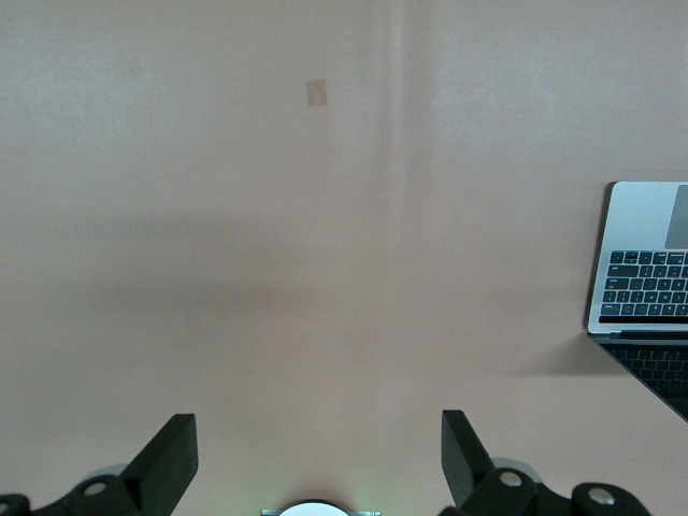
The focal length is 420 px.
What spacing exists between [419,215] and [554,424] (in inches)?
15.12

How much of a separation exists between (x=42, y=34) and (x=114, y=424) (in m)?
0.538

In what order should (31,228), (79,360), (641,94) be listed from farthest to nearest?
(79,360) > (31,228) > (641,94)

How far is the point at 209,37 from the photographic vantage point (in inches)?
19.32

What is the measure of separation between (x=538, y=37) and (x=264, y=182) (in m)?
0.371

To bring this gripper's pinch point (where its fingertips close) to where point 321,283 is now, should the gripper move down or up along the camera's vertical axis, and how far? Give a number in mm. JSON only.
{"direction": "up", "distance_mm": 34}

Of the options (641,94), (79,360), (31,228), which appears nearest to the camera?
(641,94)

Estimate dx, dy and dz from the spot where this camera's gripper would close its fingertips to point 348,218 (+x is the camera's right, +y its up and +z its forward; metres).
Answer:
(0.012, 0.120, 0.382)

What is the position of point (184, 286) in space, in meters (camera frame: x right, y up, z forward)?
(-0.225, -0.033, 0.574)

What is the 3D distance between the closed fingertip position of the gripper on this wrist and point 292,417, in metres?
0.499

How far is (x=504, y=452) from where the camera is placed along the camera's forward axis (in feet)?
2.094

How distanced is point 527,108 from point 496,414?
0.432 m

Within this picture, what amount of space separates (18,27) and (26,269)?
0.995ft

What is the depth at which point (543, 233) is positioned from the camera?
54.8 cm

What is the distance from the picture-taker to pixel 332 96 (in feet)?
1.662

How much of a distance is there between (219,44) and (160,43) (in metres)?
0.071

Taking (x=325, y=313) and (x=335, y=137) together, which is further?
(x=325, y=313)

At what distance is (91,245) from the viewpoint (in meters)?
0.561

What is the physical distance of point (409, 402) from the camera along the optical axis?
0.618 metres

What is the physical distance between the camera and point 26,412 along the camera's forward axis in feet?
2.071

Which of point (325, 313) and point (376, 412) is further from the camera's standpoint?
point (376, 412)

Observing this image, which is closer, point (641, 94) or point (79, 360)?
point (641, 94)

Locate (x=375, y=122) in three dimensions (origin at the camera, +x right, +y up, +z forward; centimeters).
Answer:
(3.5, 17.4, 51.4)

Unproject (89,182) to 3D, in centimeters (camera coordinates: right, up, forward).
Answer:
(-33.6, 10.5, 53.8)

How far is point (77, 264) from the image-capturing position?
0.568 meters

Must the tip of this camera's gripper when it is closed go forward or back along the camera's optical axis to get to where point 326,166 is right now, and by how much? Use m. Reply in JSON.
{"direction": "forward", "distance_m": 0.364}

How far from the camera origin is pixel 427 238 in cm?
55.1
